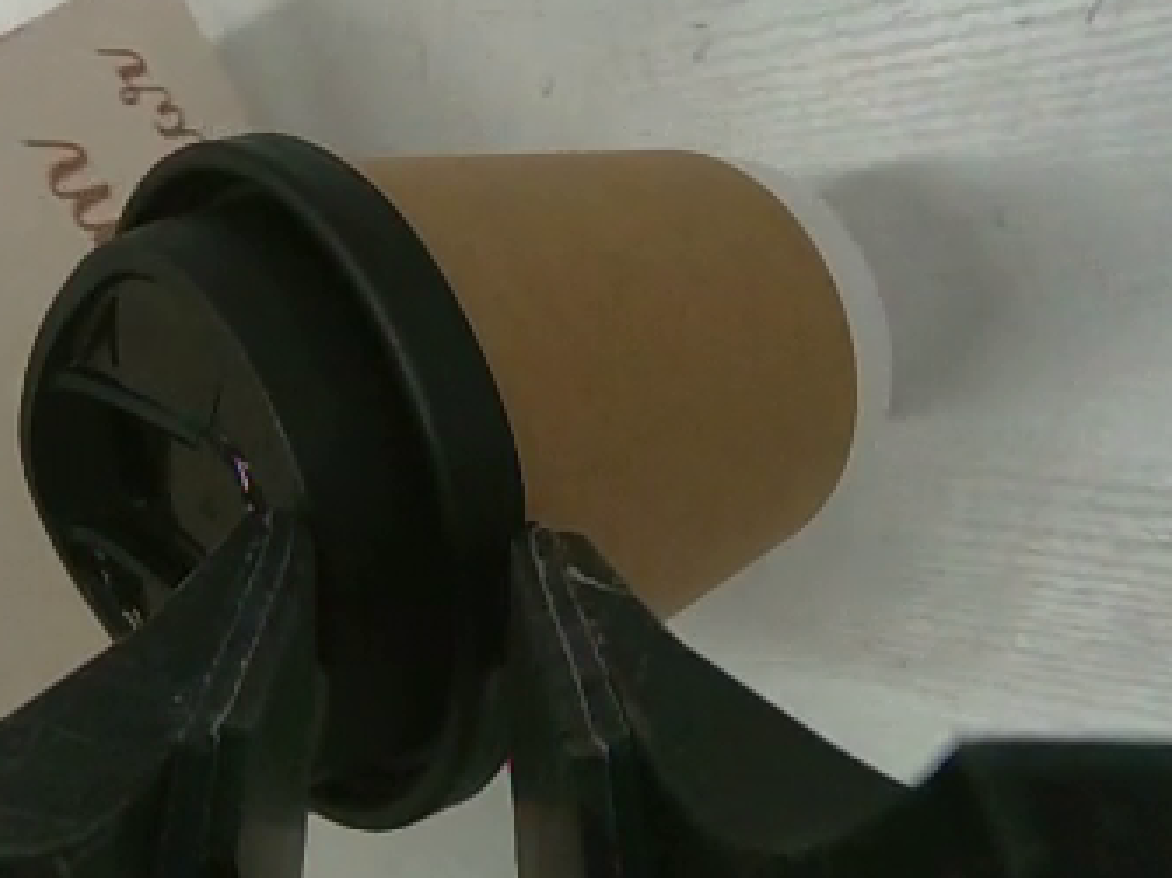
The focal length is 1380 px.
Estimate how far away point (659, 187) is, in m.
0.19
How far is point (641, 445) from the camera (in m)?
0.16
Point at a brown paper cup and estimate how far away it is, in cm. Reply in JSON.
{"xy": [659, 362], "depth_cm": 16.6}
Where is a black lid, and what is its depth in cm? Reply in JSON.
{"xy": [229, 466], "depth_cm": 14.6}
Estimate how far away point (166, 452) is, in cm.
16.2
